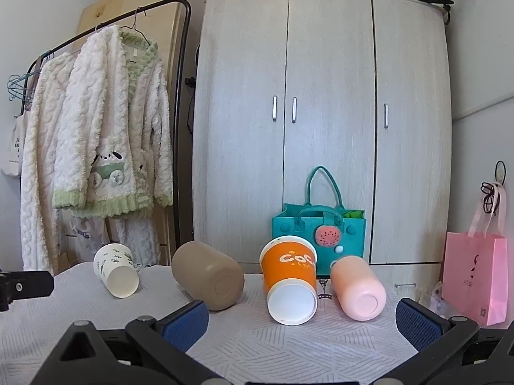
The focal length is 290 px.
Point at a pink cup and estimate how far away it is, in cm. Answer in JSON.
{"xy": [361, 296], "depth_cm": 34.5}
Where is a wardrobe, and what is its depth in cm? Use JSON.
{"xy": [311, 75], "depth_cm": 99.1}
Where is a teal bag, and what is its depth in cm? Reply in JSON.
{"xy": [335, 230], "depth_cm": 89.6}
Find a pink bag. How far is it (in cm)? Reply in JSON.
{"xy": [477, 259], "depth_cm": 80.4}
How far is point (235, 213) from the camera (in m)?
1.09
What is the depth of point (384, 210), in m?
1.12
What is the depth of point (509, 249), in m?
0.71
